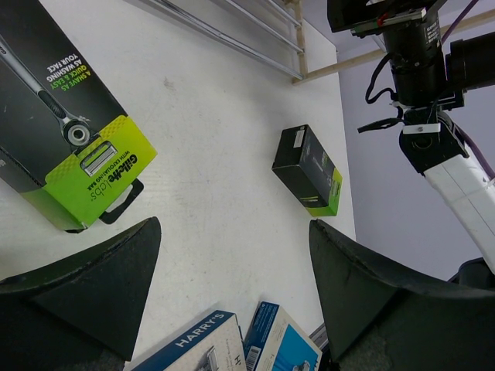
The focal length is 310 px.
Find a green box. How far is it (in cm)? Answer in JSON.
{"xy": [303, 165], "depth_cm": 52.8}
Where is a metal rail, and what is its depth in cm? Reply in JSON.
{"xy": [229, 40], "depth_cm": 46.1}
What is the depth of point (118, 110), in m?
0.27
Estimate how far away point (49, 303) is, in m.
0.07
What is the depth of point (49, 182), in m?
0.22
